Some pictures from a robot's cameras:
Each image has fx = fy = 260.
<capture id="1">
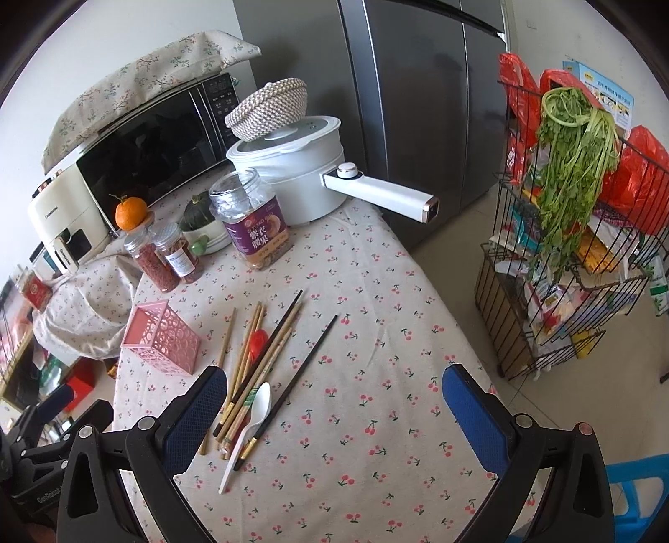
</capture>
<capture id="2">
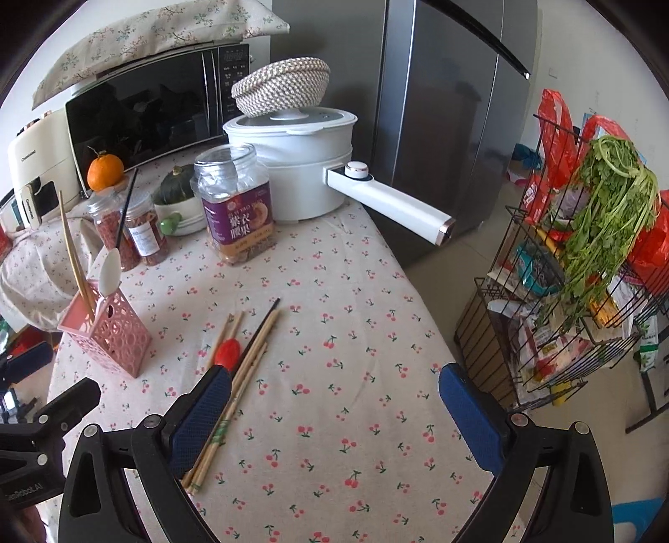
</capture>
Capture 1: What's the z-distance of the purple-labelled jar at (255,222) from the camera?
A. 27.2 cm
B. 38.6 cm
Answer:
B.
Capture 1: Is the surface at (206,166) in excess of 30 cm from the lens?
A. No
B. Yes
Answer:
B.
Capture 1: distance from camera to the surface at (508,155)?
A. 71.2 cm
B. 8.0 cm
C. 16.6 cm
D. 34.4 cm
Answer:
D.
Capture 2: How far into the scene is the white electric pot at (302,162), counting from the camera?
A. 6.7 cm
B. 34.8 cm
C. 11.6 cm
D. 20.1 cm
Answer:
B.
